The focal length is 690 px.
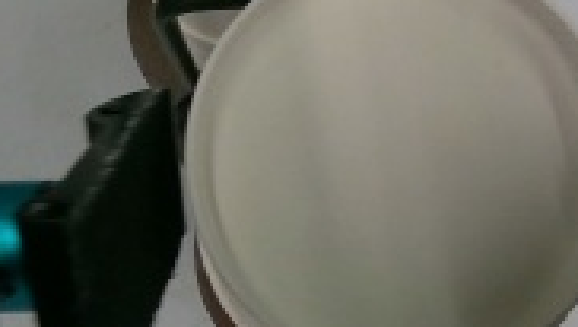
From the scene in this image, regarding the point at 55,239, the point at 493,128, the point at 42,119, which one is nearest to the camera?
the point at 55,239

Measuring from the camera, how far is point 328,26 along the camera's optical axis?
9.9cm

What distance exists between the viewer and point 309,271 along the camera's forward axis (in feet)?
0.312

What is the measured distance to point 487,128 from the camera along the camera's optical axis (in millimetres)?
96

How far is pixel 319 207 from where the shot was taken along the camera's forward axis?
3.81 inches

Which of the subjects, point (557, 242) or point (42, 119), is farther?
point (42, 119)

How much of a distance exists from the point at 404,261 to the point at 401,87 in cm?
2.5

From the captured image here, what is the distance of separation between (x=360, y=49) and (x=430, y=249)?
30 millimetres

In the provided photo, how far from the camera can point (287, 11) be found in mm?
100

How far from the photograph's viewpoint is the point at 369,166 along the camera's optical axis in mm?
97

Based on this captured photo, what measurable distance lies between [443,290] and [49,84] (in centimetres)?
24.1

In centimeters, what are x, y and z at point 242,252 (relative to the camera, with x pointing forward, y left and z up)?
(9.6, 0.6, -1.2)

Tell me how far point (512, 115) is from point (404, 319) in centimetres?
3.2

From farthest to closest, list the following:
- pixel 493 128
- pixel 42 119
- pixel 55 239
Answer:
pixel 42 119 > pixel 493 128 > pixel 55 239

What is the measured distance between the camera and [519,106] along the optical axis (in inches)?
3.79

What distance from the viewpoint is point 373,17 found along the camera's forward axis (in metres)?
0.099

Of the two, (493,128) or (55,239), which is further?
(493,128)

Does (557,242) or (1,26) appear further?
(1,26)

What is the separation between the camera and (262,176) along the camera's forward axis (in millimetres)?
97

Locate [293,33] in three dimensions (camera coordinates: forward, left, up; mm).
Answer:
(100, -1, 19)

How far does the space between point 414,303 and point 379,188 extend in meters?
0.016

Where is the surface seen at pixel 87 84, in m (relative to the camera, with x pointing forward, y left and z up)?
(0.296, 0.084, 0.033)

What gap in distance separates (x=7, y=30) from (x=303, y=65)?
9.39 inches
